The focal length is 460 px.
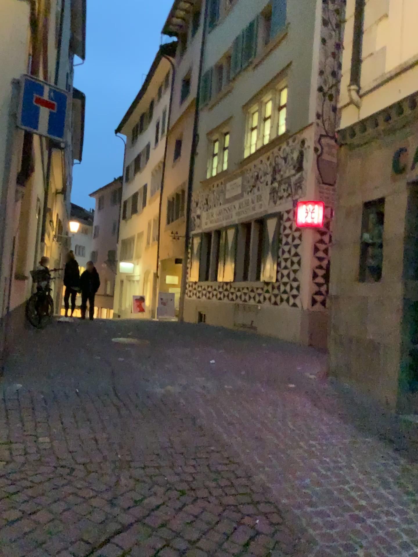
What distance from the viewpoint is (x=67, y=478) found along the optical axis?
278 cm

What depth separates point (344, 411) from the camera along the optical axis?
4734 millimetres

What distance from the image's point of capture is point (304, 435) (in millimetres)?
4035

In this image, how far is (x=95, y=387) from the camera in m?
4.74

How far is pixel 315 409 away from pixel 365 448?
942 millimetres

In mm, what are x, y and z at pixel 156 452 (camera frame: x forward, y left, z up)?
(3338, 375, -1315)

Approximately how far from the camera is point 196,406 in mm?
4531

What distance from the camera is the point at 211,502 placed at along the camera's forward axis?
273cm

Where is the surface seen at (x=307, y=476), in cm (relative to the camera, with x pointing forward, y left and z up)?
(325, -70, -145)

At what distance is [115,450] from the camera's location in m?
3.28

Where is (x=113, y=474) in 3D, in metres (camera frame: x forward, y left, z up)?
(2.91, 0.60, -1.28)

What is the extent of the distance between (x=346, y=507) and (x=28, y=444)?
7.12ft

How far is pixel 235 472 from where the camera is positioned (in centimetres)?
318

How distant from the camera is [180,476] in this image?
3.01m
